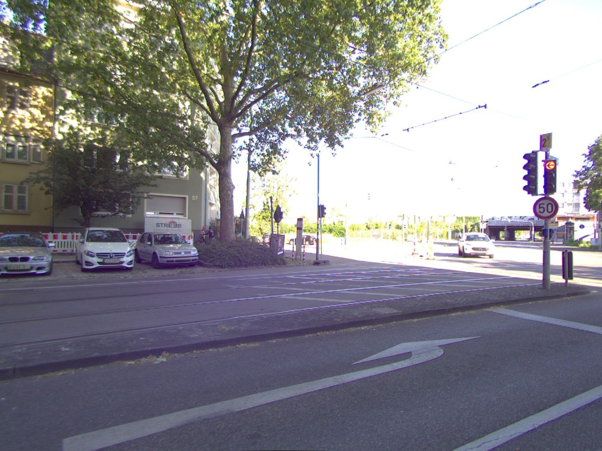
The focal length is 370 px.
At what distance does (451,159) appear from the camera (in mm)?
30762

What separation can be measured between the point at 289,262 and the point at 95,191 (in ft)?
39.1

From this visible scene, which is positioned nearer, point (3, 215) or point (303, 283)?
point (303, 283)

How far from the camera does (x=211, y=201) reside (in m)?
33.9

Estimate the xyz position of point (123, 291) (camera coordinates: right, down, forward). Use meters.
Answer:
(-3.95, 1.40, 8.05)

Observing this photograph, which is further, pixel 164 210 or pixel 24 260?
pixel 164 210

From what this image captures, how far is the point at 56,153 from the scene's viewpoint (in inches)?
739

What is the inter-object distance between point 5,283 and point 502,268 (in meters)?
16.9

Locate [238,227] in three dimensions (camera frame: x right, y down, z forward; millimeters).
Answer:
(-5511, 170, 32260)

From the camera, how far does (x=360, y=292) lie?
8.69 meters

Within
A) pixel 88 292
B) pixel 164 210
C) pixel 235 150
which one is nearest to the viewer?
pixel 88 292

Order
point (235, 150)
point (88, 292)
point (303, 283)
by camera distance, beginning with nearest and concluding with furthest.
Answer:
point (88, 292)
point (303, 283)
point (235, 150)

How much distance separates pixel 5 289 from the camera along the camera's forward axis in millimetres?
7822

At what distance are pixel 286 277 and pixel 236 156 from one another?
13.5 meters

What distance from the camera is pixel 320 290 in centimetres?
858

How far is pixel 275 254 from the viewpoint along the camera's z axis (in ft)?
56.5

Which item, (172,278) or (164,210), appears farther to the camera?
(164,210)

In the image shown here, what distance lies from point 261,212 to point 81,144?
134 ft

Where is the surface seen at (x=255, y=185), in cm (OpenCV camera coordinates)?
(-744, -624, 6023)

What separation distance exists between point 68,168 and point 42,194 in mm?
4534

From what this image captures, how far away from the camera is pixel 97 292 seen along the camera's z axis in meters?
7.75

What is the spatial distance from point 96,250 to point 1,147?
14633 mm

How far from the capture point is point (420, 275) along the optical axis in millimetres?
12314
